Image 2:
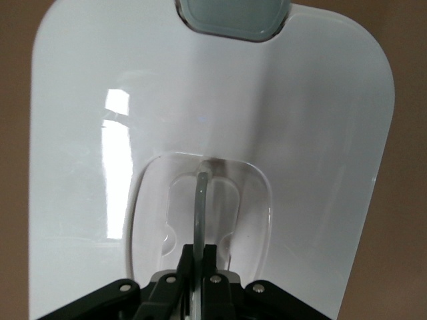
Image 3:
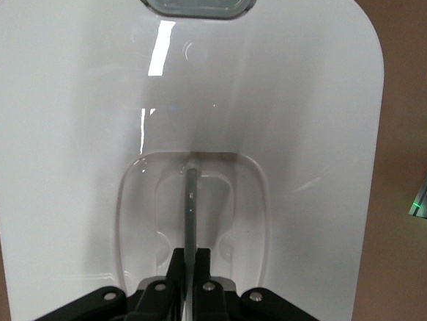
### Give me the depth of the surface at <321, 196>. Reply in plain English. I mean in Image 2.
The depth is 25.6 centimetres.

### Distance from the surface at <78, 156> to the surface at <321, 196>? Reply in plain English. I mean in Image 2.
It's about 23.9 centimetres.

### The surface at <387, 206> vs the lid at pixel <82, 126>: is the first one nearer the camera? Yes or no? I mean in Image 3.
No.

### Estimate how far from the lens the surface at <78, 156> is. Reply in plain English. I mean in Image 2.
24.4 centimetres.

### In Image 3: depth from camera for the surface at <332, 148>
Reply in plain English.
Somewhere near 19.3 centimetres.

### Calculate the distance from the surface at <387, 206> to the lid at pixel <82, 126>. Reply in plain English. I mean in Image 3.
Estimated: 59.5 centimetres.

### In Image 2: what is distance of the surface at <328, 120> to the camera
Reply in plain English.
About 24.3 centimetres.

